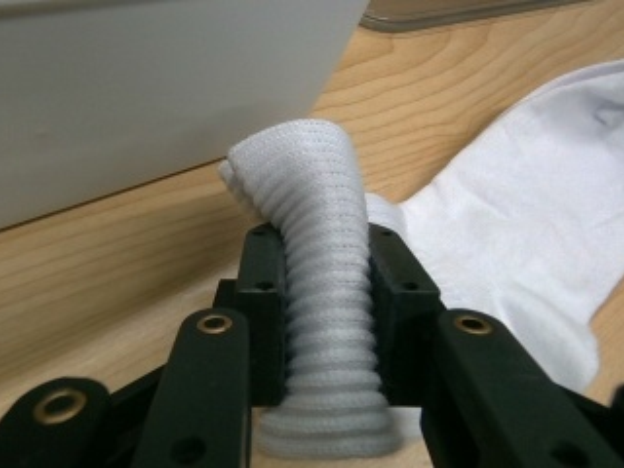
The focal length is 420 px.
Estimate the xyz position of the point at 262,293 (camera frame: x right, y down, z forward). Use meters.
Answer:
(-0.009, 0.011, 0.077)

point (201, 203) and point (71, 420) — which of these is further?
point (201, 203)

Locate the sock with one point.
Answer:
(545, 205)

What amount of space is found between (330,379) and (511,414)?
0.034 m

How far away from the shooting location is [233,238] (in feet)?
0.670

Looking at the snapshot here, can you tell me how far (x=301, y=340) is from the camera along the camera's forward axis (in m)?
0.085

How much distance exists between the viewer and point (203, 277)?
18.8 cm

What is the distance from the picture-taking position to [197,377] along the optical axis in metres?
0.058

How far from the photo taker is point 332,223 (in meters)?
0.093

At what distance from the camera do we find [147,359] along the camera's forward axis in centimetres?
16.1

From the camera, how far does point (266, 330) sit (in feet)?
0.254

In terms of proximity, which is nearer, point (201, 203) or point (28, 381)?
point (28, 381)

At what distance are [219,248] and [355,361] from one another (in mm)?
129

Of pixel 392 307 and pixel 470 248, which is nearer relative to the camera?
pixel 392 307

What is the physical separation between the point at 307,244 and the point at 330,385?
3.0 cm

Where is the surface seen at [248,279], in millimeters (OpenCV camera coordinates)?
(-12, 9, 81)

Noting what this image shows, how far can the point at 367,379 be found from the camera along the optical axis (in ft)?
0.270
